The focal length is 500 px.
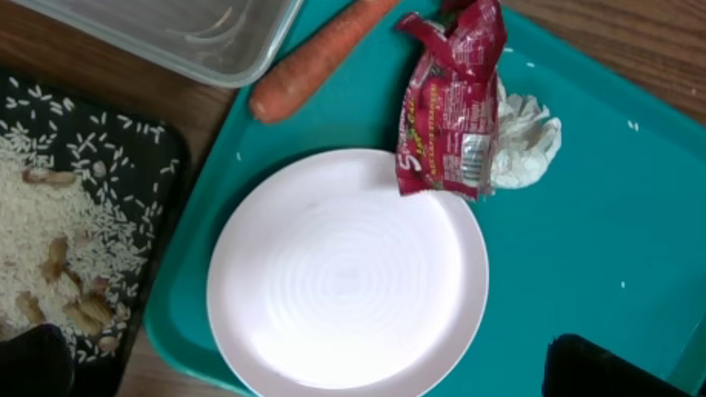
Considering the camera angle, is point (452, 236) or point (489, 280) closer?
point (452, 236)

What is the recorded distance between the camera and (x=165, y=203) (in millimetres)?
309

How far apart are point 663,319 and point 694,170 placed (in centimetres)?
11.8

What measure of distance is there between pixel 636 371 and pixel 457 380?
32.2 cm

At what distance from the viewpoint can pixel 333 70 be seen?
0.299 m

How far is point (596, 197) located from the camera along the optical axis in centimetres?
37.9

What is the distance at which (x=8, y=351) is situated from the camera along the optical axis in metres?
0.076

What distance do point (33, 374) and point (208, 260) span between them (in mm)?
248

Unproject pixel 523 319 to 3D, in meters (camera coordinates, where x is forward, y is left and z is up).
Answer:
(0.385, -0.125, -0.089)

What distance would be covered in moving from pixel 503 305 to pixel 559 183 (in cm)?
9.6

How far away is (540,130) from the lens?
324mm

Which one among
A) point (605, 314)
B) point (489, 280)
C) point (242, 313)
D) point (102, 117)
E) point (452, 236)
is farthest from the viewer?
point (605, 314)

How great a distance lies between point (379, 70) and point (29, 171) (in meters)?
0.226

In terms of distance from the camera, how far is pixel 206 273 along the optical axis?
1.068ft

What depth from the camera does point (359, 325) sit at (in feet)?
1.145

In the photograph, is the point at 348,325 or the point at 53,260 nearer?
the point at 53,260

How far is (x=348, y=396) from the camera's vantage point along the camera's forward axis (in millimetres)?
353

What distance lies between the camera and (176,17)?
290 mm

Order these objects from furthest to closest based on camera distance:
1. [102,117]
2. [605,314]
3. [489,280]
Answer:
1. [605,314]
2. [489,280]
3. [102,117]

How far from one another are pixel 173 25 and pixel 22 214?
14.7cm

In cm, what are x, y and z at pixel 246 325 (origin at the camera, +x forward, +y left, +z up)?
(32.5, 7.0, -8.3)

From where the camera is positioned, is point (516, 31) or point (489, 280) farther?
point (489, 280)

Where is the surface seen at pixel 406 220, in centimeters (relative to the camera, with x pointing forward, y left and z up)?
(33.8, -3.5, -1.4)
